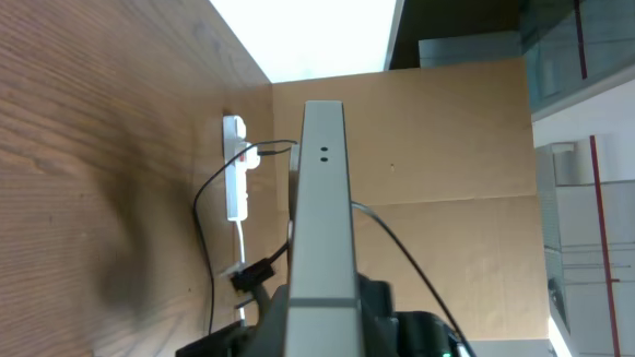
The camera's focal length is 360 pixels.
the spot at pixel [126, 328] range from camera - 383 millimeters.
true distance the spot at pixel [332, 80] to the spot at pixel [438, 99] - 341 millimeters.
the spot at pixel [332, 80] distance from lens - 1152 millimeters.
camera-to-spot at pixel [438, 99] distance - 1088 millimeters.
